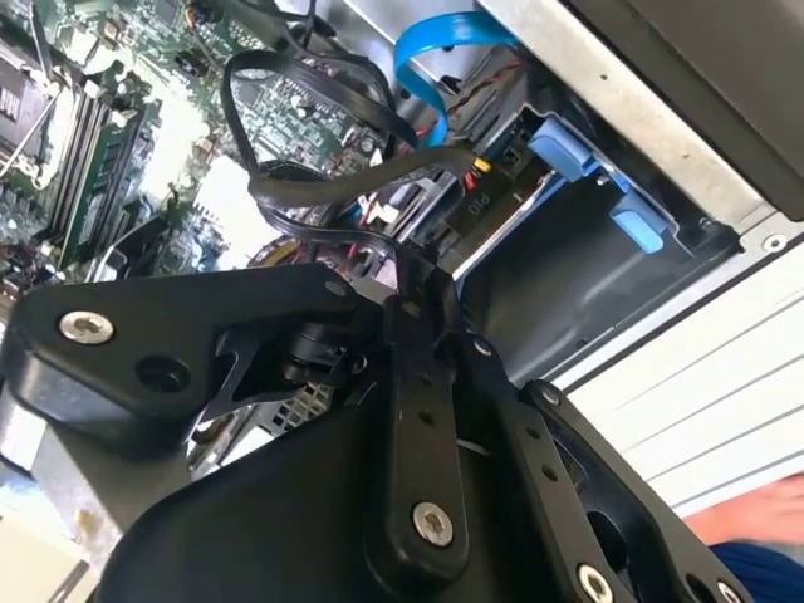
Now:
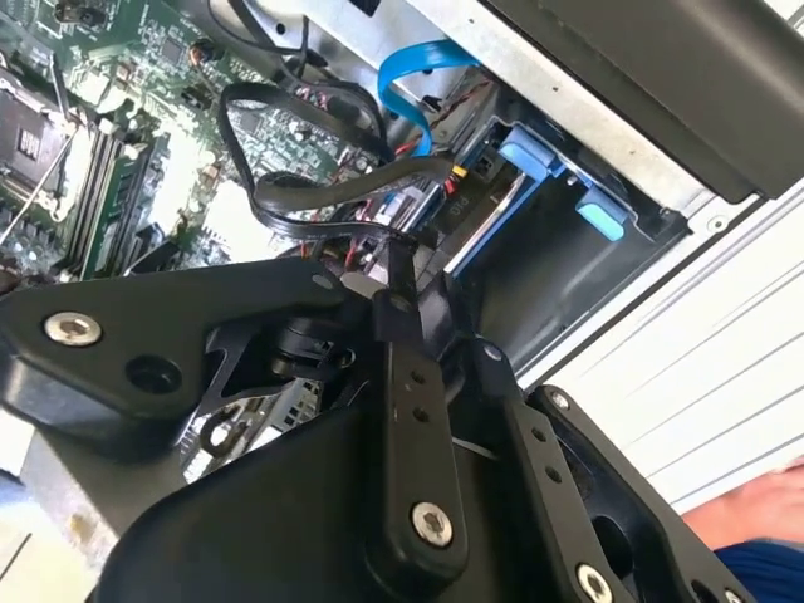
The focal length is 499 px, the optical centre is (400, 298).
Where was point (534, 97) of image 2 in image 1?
[577, 85]
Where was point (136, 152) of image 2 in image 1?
[124, 120]
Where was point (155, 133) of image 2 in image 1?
[145, 100]
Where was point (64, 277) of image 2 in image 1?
[46, 248]
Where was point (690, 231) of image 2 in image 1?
[741, 249]
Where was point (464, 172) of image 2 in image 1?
[487, 167]
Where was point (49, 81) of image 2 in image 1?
[30, 35]
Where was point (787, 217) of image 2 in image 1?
out of view
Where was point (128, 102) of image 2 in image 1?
[117, 64]
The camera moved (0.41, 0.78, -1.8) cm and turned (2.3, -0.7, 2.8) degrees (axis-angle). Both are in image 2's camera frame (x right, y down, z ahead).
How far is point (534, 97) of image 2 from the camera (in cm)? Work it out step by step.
Same point in image 1: (577, 85)
Lens distortion: small
Corrected for the turn = (577, 85) rotated by (-2.3, 0.7, -2.8) degrees = (571, 99)
Disparity in x = 571 − 534 = 37 px
Pixels from centre = 571 − 400 = 171 px
Depth = (focal length × move right − pixels from centre × move ahead) / disparity = (499 × 0.41 − 171 × (-1.8)) / 37 = (204.59 − (-307.8)) / 37 = 512.39 / 37 = 13.8 cm
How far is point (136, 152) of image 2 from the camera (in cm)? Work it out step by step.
Same point in image 1: (124, 120)
Lens distortion: small
Corrected for the turn = (124, 120) rotated by (-2.3, 0.7, -2.8) degrees = (128, 157)
Disparity in x = 128 − 136 = -8 px, too small to triangulate
Estimated depth ≈ 32.2 cm
